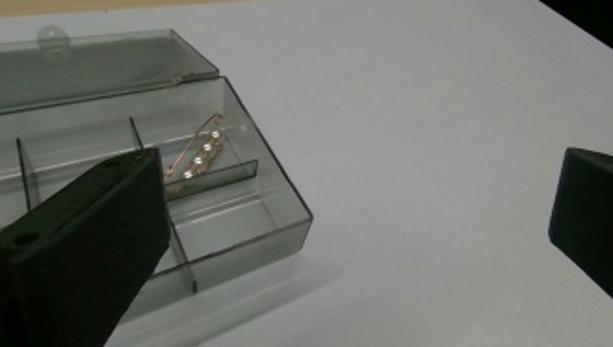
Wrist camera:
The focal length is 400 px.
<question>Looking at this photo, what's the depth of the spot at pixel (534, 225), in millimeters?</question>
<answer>284 mm.</answer>
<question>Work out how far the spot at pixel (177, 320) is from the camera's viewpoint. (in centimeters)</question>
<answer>20.0 cm.</answer>
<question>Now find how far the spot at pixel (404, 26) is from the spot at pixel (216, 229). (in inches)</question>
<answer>13.2 in.</answer>
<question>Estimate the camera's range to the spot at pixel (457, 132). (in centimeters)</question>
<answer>33.9 cm.</answer>
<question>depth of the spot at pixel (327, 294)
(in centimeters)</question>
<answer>22.5 cm.</answer>
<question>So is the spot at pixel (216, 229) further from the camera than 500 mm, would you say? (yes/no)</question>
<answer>No.</answer>
